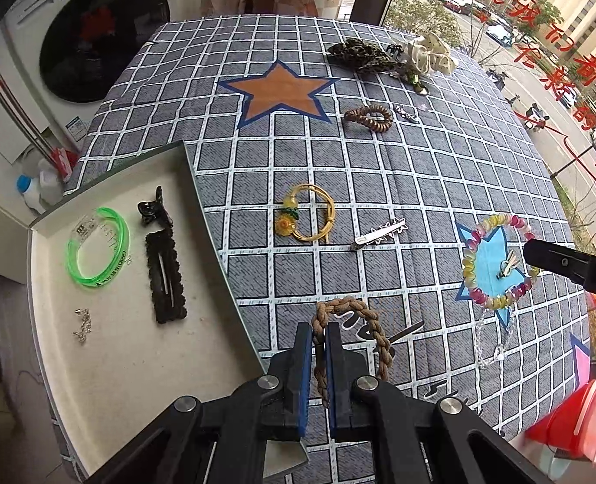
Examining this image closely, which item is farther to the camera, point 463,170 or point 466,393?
point 463,170

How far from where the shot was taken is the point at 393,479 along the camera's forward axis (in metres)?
0.038

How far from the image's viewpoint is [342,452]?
0.172 metres

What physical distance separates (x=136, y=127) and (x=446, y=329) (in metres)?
0.426

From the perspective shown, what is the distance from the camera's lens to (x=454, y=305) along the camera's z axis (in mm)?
228

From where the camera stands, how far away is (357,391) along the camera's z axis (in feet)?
0.235

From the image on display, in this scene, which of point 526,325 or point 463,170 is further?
point 463,170

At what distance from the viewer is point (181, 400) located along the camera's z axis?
0.216ft

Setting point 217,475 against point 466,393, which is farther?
point 466,393

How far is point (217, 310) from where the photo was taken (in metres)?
0.205

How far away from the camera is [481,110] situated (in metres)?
0.365

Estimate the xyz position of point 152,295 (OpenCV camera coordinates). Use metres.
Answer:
(-0.126, 0.043, 0.203)

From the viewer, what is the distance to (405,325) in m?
0.217

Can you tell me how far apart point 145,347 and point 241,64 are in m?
0.382

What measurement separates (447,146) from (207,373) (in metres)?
0.383

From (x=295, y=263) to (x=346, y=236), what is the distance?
5.4cm

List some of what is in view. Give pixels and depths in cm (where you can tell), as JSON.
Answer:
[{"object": "yellow cord bracelet", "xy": [310, 219]}, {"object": "brown coil tie", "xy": [368, 117]}, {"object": "clear chain", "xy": [492, 342]}, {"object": "green bangle", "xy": [97, 249]}, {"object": "brown braided rope bracelet", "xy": [371, 319]}, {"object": "silver clip", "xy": [379, 234], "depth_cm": 23.8}]

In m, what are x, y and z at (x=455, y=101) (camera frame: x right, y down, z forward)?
(0.265, -0.253, 0.360)
